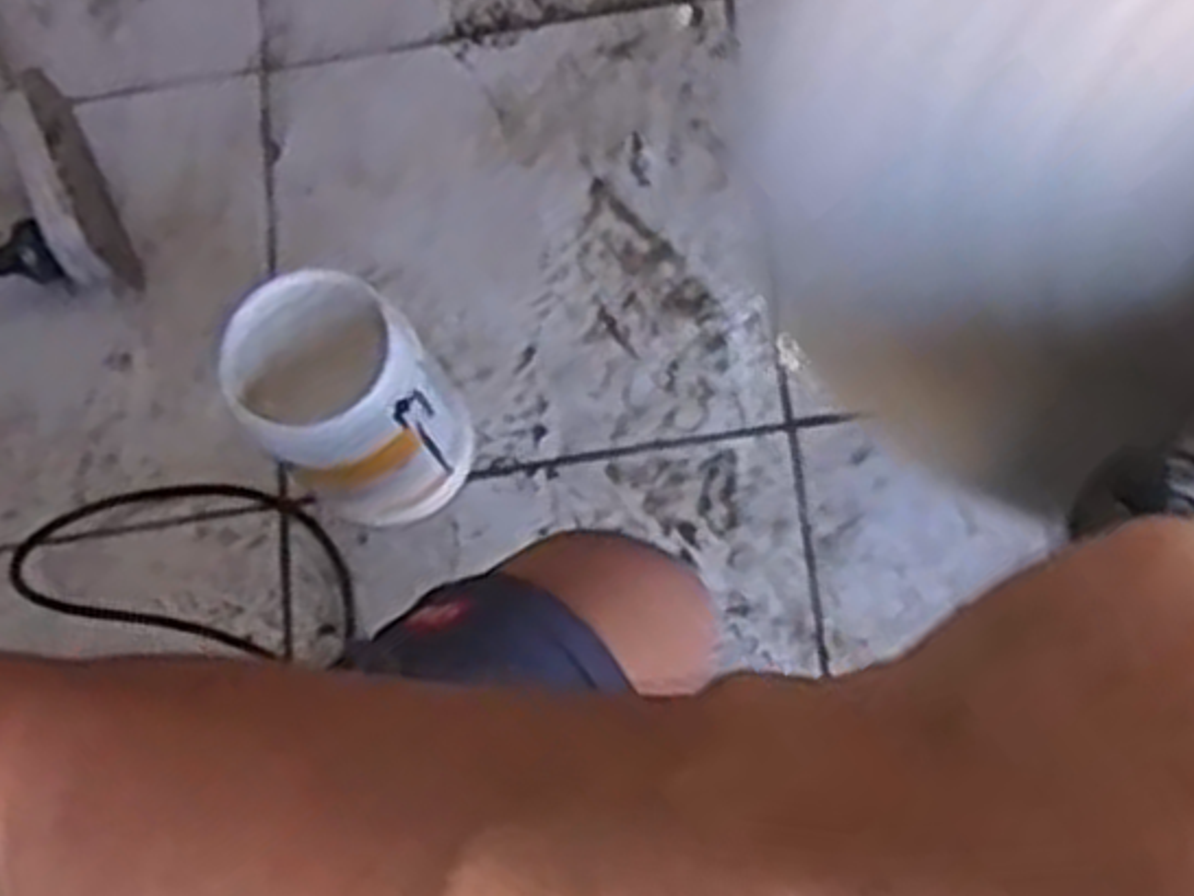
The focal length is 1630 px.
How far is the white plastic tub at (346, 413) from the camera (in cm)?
88.7
